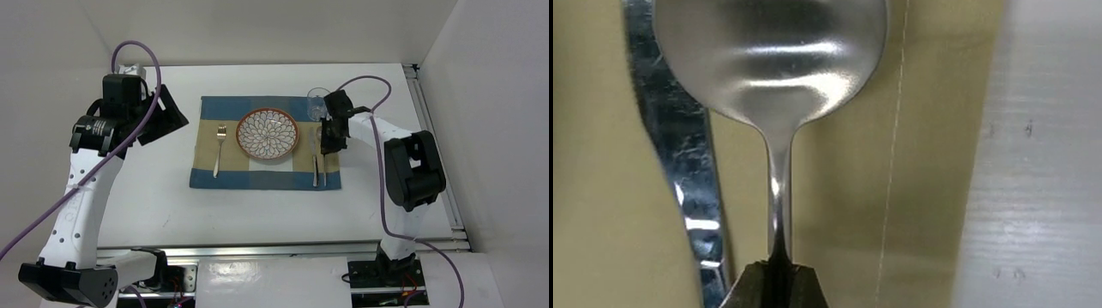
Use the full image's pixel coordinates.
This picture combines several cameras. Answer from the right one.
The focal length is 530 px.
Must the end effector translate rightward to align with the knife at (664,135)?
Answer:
No
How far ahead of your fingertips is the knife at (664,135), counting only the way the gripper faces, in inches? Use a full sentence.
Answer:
The forward distance from the fingertips along the tool axis to the knife at (664,135) is 1.3 in.
